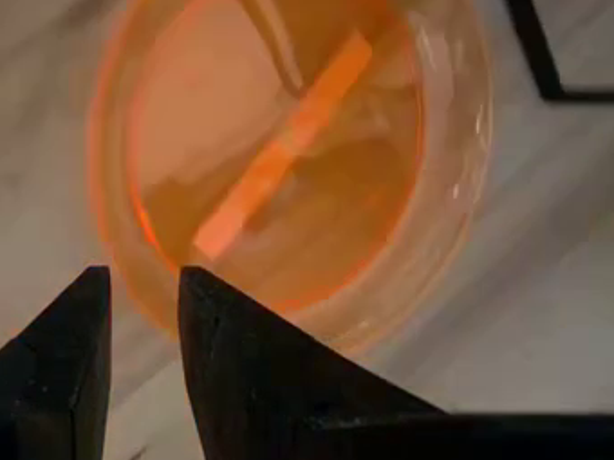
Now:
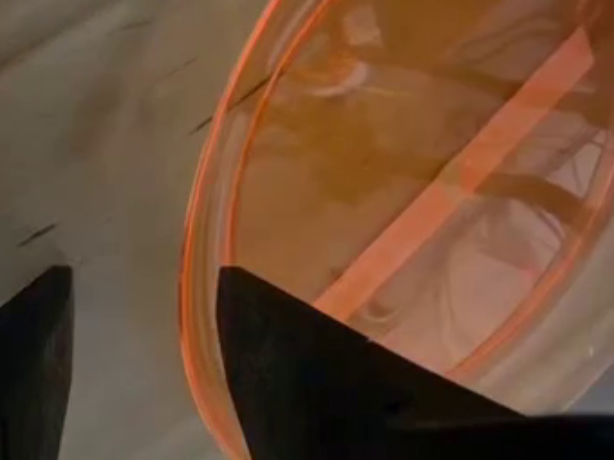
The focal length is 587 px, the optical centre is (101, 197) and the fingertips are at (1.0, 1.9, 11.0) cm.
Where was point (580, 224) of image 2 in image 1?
[392, 179]
